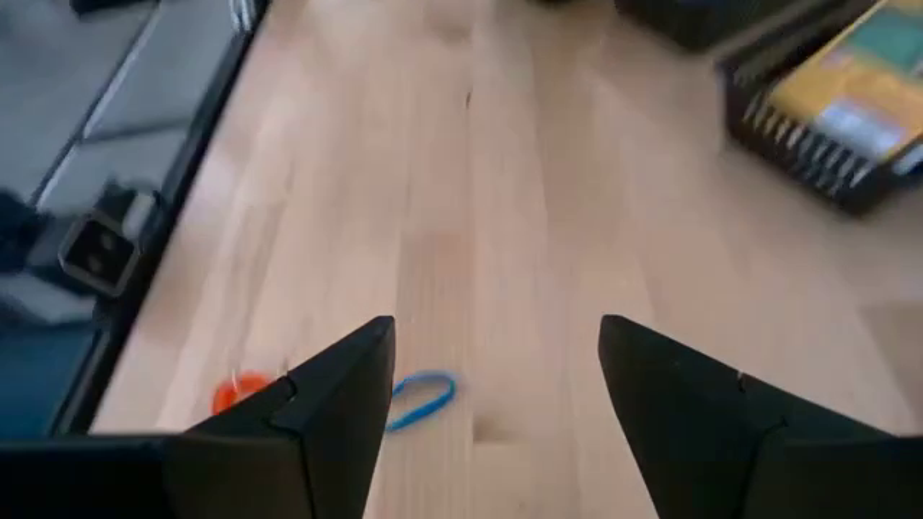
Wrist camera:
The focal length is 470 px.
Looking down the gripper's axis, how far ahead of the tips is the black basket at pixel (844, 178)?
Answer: ~0.134 meters
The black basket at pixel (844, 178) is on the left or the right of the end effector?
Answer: right
